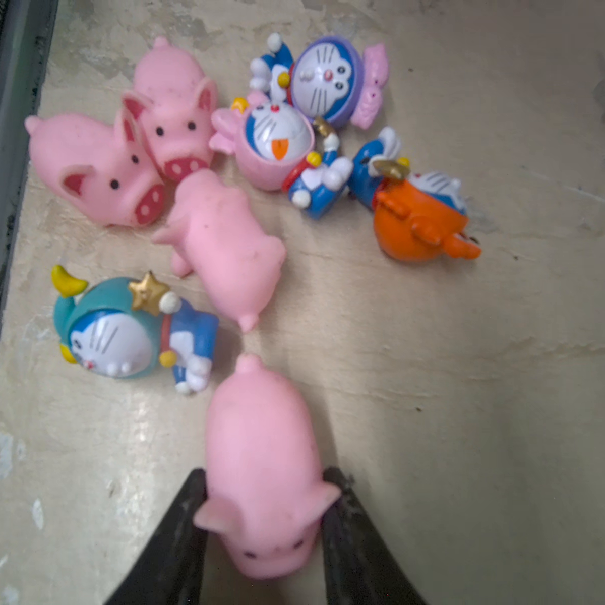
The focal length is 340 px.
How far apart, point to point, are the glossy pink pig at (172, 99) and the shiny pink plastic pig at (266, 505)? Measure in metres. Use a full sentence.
The direct distance between the glossy pink pig at (172, 99) and the shiny pink plastic pig at (266, 505) works out to 0.123 metres.
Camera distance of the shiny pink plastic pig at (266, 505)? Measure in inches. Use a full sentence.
The estimated depth of the shiny pink plastic pig at (266, 505) from the camera is 3.1 inches.
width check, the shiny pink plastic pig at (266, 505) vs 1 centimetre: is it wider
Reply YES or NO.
YES
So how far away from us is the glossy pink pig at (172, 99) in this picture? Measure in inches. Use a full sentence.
The distance between the lens and the glossy pink pig at (172, 99) is 4.8 inches.
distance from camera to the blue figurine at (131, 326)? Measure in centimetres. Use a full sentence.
The blue figurine at (131, 326) lies at roughly 9.4 centimetres from the camera.
